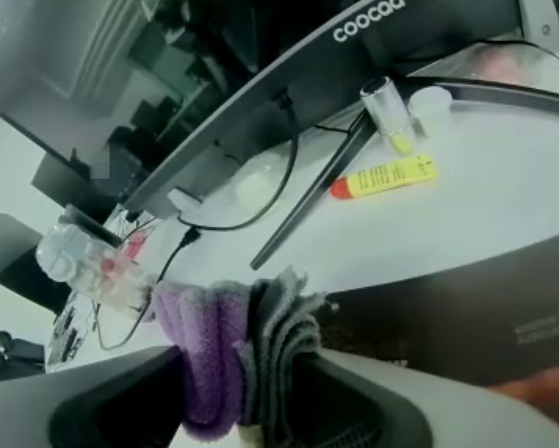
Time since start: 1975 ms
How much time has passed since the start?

1975 ms

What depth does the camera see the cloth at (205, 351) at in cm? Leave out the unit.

7.7

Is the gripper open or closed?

The gripper is closed on what is between its fingers.

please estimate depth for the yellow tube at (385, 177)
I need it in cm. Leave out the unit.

17.4

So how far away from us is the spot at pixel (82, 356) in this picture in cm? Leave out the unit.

40.9

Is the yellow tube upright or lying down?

The yellow tube is lying on its side.

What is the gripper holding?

Purple and grey cloths.

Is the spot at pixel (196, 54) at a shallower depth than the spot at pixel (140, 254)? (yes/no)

yes

